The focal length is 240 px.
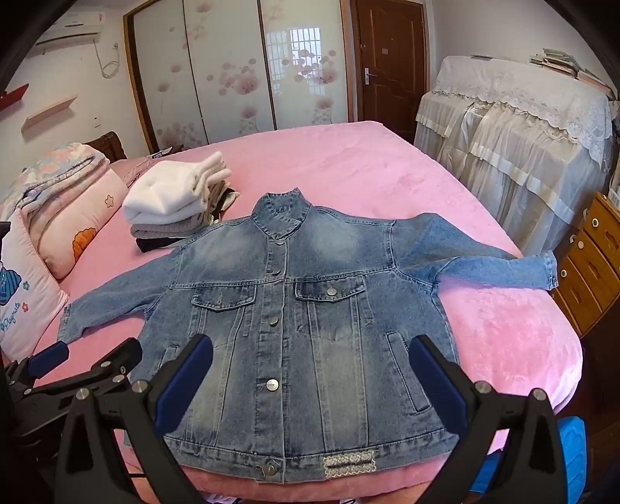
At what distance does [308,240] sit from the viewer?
1.810 ft

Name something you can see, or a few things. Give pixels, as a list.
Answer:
- wooden drawer cabinet [593,264]

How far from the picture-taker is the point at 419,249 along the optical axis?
0.472 meters

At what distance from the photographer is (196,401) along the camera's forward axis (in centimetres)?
29.8

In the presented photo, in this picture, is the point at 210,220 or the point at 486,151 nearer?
the point at 210,220

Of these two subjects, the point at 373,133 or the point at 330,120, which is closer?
the point at 373,133

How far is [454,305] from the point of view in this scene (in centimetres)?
38.1

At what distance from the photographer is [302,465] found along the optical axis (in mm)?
228

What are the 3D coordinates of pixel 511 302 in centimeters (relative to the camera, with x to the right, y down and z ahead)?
(41.1, 7.5, 35.3)

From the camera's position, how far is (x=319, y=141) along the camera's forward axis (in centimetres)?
117.5

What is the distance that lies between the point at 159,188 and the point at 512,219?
157.2 cm

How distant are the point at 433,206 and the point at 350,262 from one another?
1.139ft

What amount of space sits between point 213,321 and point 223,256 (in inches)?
7.09

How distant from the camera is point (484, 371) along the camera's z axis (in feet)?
0.921

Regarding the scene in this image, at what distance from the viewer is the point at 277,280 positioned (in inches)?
18.29

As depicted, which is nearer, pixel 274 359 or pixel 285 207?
pixel 274 359

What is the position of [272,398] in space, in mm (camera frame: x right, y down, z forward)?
(-56, 191, 300)

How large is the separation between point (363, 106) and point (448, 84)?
142.9 centimetres
